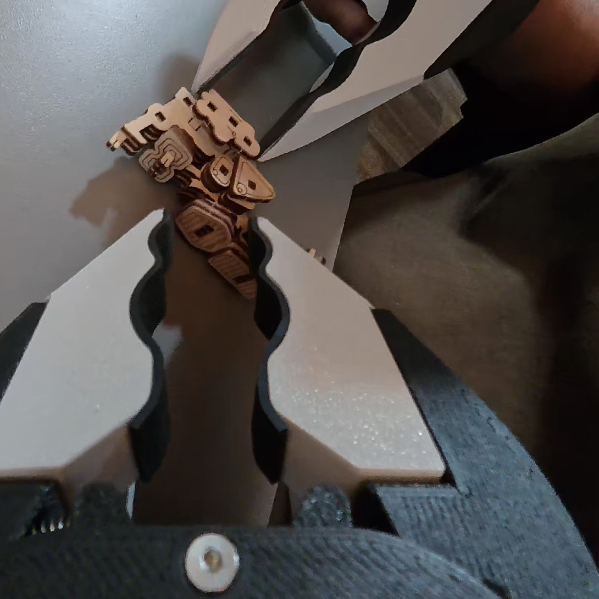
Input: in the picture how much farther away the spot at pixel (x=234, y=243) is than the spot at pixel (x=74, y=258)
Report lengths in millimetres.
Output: 26mm
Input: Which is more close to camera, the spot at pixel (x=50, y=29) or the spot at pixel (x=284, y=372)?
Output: The spot at pixel (x=284, y=372)
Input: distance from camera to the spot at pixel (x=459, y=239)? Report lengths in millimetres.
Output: 252mm
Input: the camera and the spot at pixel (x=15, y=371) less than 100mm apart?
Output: Yes
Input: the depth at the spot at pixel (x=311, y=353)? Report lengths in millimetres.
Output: 86mm
